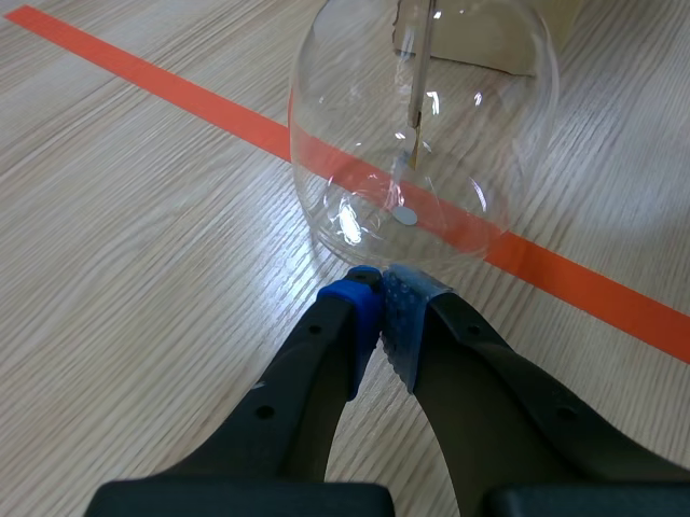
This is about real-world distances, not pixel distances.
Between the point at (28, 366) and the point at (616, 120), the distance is 29.8 cm.
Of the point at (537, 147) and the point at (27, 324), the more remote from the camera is the point at (537, 147).
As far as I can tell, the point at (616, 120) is 22.1 cm from the camera.
